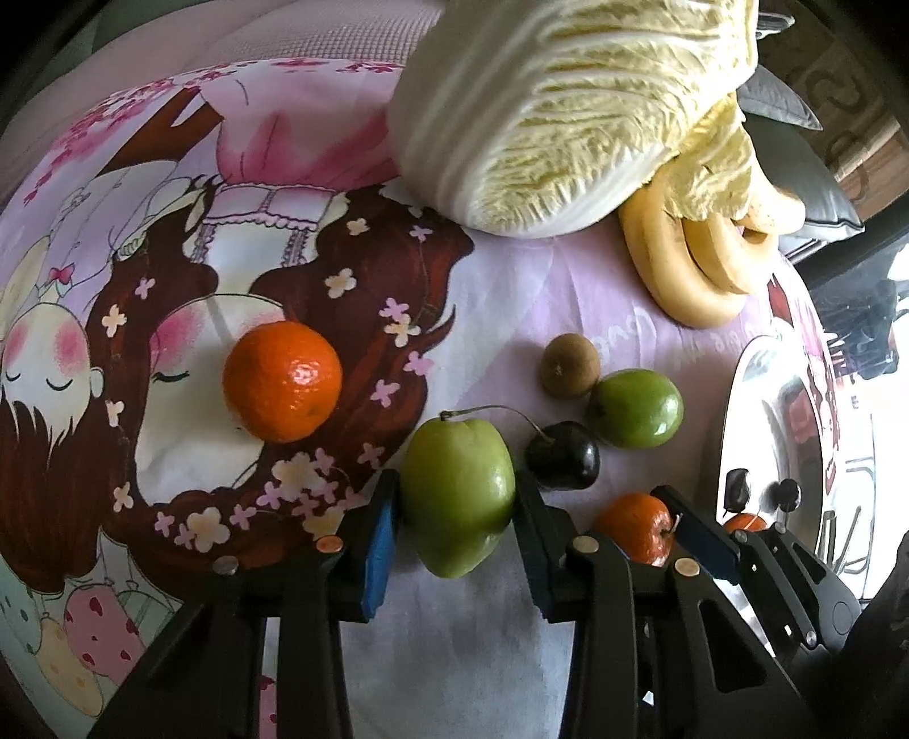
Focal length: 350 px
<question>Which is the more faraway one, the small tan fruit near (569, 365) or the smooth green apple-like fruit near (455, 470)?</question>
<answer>small tan fruit</answer>
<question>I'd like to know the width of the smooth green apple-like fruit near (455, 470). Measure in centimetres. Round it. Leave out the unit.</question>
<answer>4</answer>
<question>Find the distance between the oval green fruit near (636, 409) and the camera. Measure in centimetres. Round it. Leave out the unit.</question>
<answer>13</answer>
